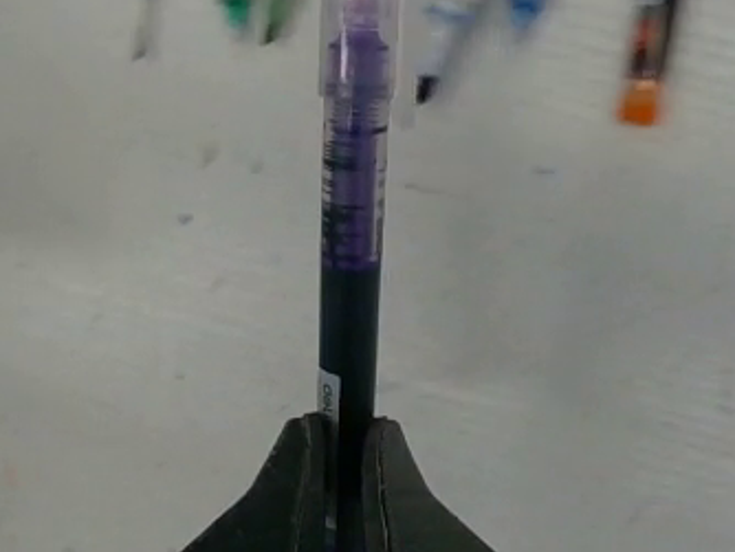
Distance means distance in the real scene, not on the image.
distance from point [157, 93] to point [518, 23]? 10.4 centimeters
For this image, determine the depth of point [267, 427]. 25.9 centimeters
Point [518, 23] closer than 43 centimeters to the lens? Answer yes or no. yes
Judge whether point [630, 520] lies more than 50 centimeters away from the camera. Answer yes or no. no
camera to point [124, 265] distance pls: 26.1 centimeters
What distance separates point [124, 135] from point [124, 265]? 3.9 centimeters
